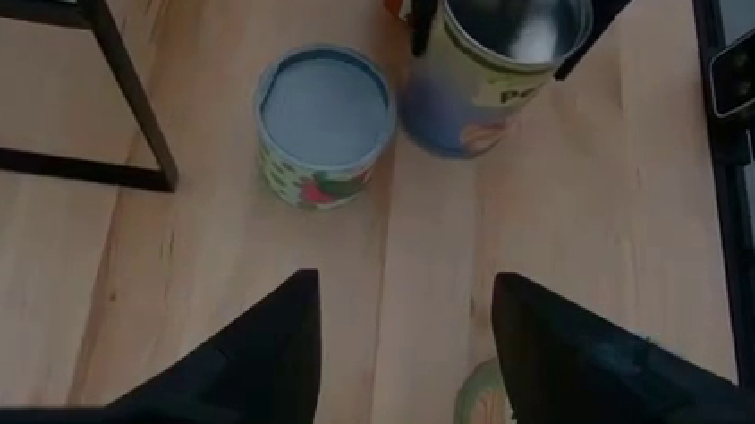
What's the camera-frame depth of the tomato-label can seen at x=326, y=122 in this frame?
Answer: 26.5 centimetres.
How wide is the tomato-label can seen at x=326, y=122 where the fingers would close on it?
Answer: 6.2 centimetres.
